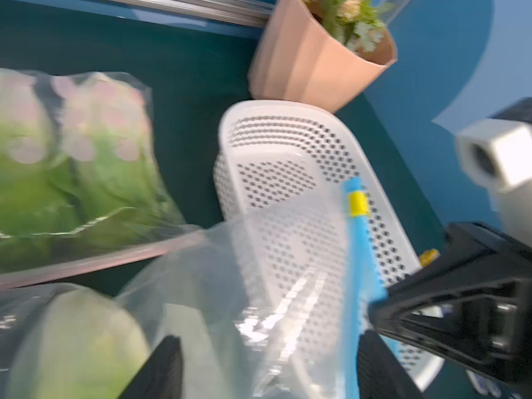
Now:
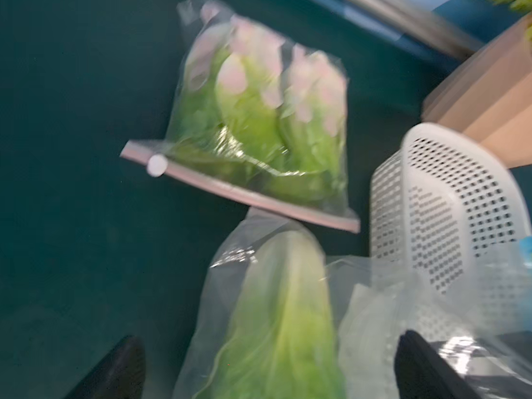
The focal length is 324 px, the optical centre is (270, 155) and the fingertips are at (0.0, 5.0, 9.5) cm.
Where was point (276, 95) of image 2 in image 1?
[39, 146]
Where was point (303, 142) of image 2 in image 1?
[95, 182]
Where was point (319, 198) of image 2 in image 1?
[150, 228]
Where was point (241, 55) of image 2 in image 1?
out of view
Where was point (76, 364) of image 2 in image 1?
out of view
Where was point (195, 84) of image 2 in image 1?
out of view
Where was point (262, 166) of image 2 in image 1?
[46, 235]
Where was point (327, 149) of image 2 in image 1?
[130, 177]
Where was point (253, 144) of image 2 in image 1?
[20, 216]
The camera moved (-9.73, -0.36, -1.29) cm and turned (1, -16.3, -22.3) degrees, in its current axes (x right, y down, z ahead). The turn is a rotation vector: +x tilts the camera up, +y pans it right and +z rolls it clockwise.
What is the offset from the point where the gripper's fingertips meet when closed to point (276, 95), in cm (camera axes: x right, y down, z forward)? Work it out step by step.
Match in image 1: (39, 146)
Lens distortion: small
With the camera's turn undone = (39, 146) rotated by (-1, 16.3, 22.3) degrees = (172, 93)
Shift in x = 172 - 276 = -104 px
Pixels from centre = 172 - 270 = -98 px
Depth = (focal length · move right - pixels from centre · move ahead) / shift = (324 · (-9.73) - (-98) · (-1.29)) / (-104) = (-3152.52 - 126.42) / (-104) = -3278.94 / (-104) = 31.5 cm
Right of the camera ≈ 0.6 cm
Down from the camera ≈ -5.4 cm
Offset = (right, down, depth) - fingertips = (0.6, -5.4, 31.5) - (0.0, 5.0, 9.5) = (0.6, -10.4, 22.0) cm
Is that point where the fingertips would close? no
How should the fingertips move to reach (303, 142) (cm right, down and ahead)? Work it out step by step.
Match in image 1: (95, 182)
Lens distortion: small
With the camera's turn undone = (95, 182) rotated by (-1, 16.3, 22.3) degrees = (200, 140)
Shift in x = 200 - 303 = -103 px
Pixels from centre = 200 - 270 = -70 px
Depth = (focal length · move right - pixels from centre · move ahead) / shift = (324 · (-9.73) - (-70) · (-1.29)) / (-103) = (-3152.52 - 90.3) / (-103) = -3242.82 / (-103) = 31.5 cm
Right of the camera = (x - centre x) · depth / focal length = (303 - 270) · 31.5 / 324 = 3.2 cm
Down from the camera = (y - centre y) · depth / focal length = (142 - 155) · 31.5 / 324 = -1.3 cm
Offset = (right, down, depth) - fingertips = (3.2, -1.3, 31.5) - (0.0, 5.0, 9.5) = (3.2, -6.3, 22.0) cm
Is that point where the fingertips would close? no
